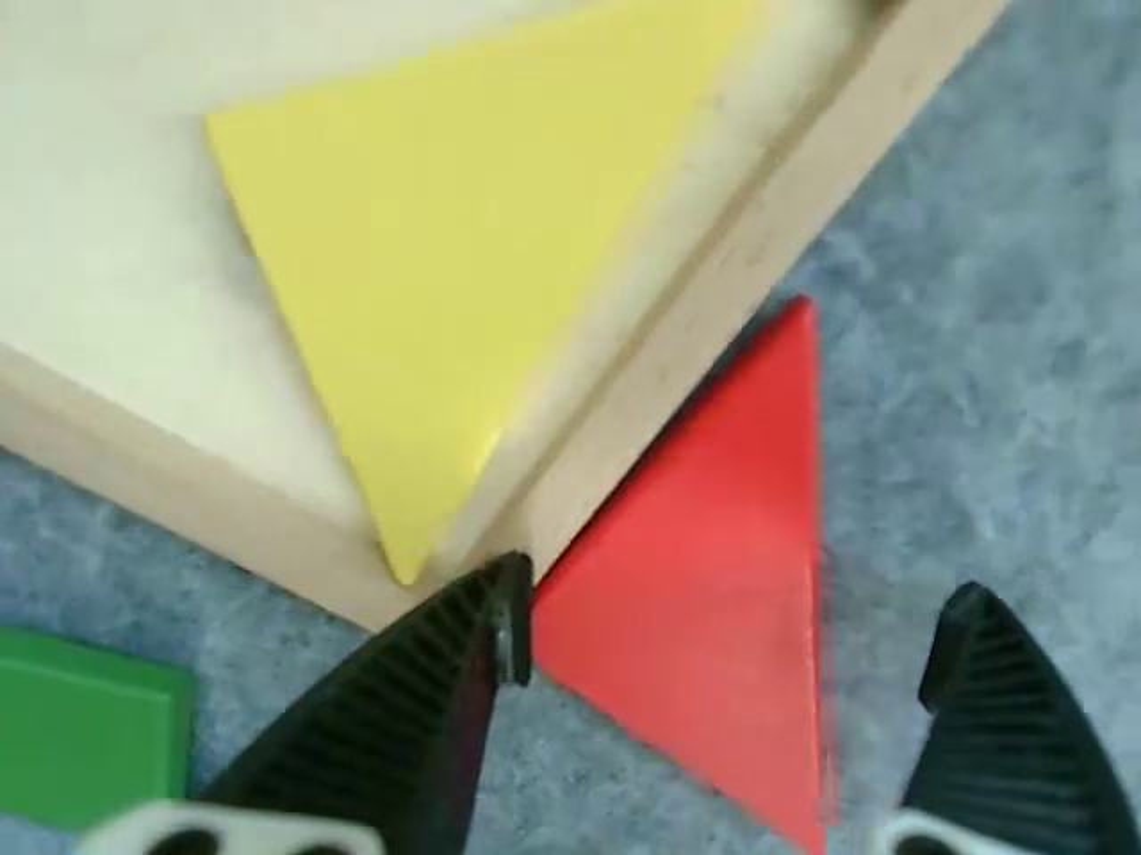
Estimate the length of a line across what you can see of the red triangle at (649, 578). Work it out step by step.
Physical size ≈ 3.7 cm
Edge pixels: (547, 581), (818, 575)
Size in pixels = sqrt((818 - 547)^2 + (581 - 575)^2) = 271 px
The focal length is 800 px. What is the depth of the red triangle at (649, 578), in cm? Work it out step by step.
Depth = focal length * physical size / size in pixels = 800 * 3.7 / 271 = 10.9 cm
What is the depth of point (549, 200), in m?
0.095
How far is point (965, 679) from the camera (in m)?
0.094
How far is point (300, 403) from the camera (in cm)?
10.8
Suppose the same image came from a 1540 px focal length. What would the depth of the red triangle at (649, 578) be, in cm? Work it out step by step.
Depth = focal length * physical size / size in pixels = 1540 * 3.7 / 271 = 21.0 cm
